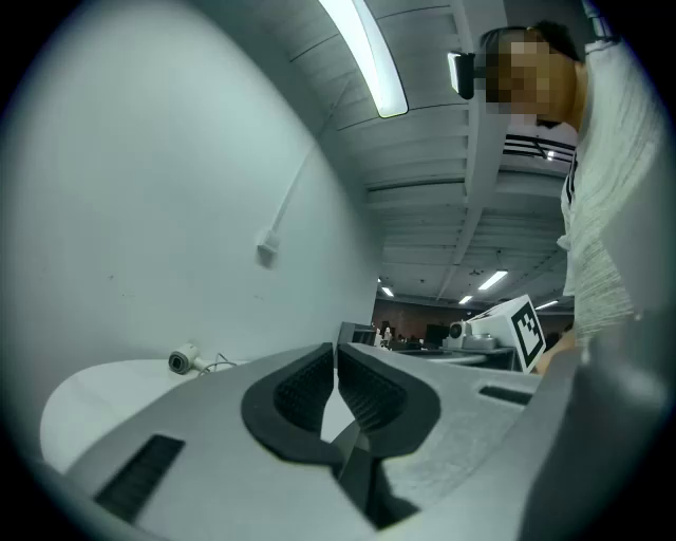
[request] Need depth of the surface at (372,207) from the camera. Give it in inches. Say it as you would aloud.
[reply] seventy-four inches
[request] Need depth of the surface at (363,386) from the camera. Give it in inches. Say it as you would aloud.
[reply] three inches
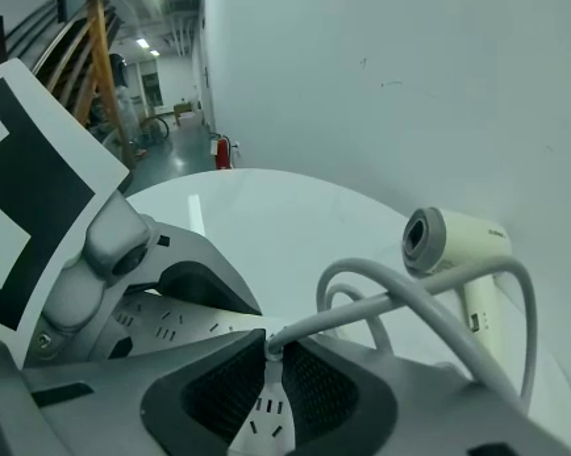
[request] Need depth of the surface at (238,122) from the camera. Give it in inches. Say it as you would aloud.
[reply] forty-nine inches
[request] Need depth of the surface at (329,141) from the camera. Give it in inches. Say it as you would aloud.
[reply] eighteen inches
